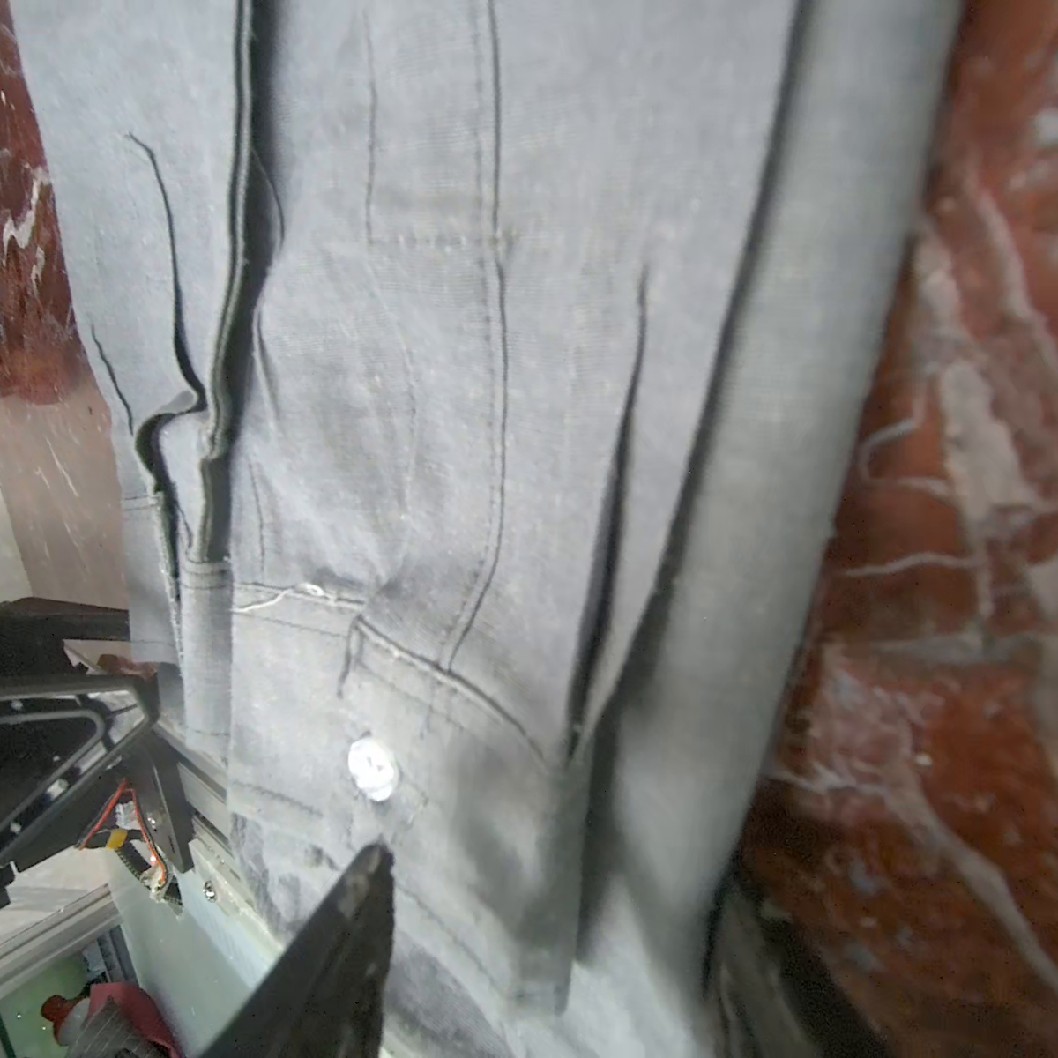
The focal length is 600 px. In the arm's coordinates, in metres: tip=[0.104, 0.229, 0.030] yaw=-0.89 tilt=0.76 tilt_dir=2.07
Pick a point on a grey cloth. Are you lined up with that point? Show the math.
Grey cloth: pixel (544, 339)
Going straight down, the gripper lands at: (532, 872)
Gap right in the image ≈ -0.008 m (as if seen from straight overhead; perspective puts the point's pixel right of the landing spot)
Gap up in the image ≈ 0.075 m
Image right, in the arm's axes = (cos(yaw), sin(yaw)) = (cos(-0.89), sin(-0.89)) = (0.629, -0.777)
Image up, in the arm's axes = (-sin(yaw), cos(yaw)) = (0.777, 0.629)
Move = gap right * image right + gap up * image up = -0.008 * (0.629, -0.777) + 0.075 * (0.777, 0.629) = (0.053, 0.053) m
Target = tip + move = (0.104, 0.229) + (0.053, 0.053) = (0.157, 0.282) m
Length of the move = sqrt(0.053^2 + 0.053^2) = 0.075 m
Lined up (within 0.02 m)? 0.075 >= 0.02, so no
